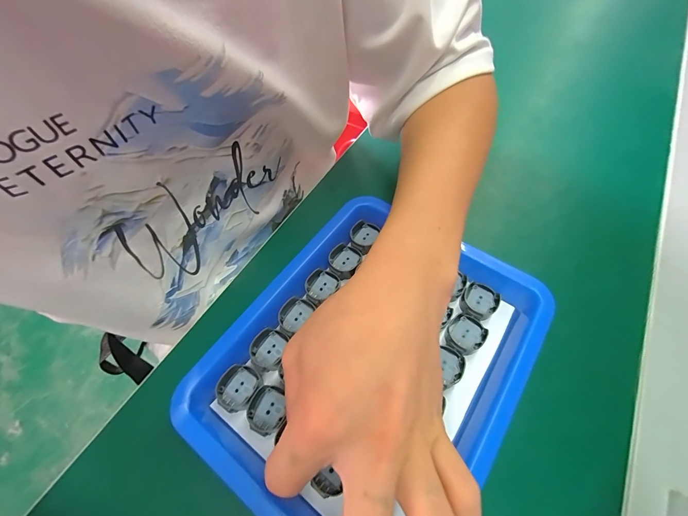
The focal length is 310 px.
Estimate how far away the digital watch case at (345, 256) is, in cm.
25.9
